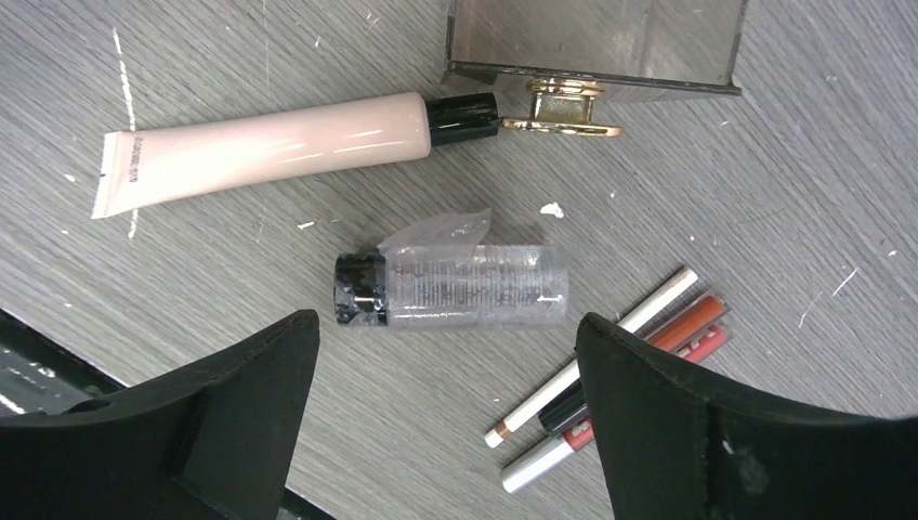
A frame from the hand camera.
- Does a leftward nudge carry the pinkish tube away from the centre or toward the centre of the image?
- Away from the centre.
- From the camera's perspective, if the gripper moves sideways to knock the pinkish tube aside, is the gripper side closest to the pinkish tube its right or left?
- Left.
